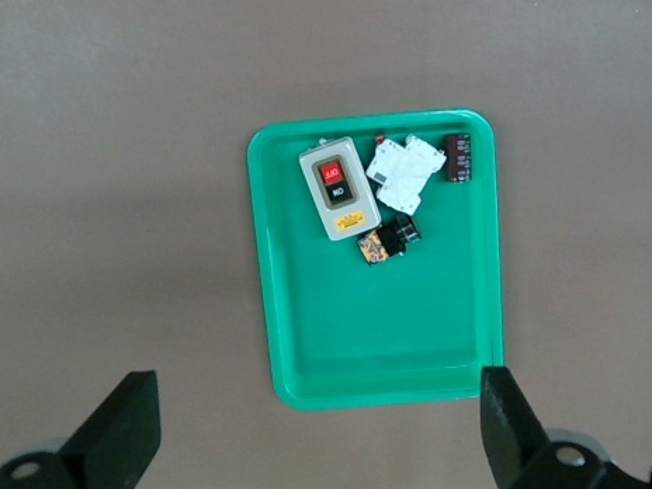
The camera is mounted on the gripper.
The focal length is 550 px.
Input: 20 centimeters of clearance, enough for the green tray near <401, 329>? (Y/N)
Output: N
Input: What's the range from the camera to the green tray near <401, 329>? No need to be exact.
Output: 64 centimeters
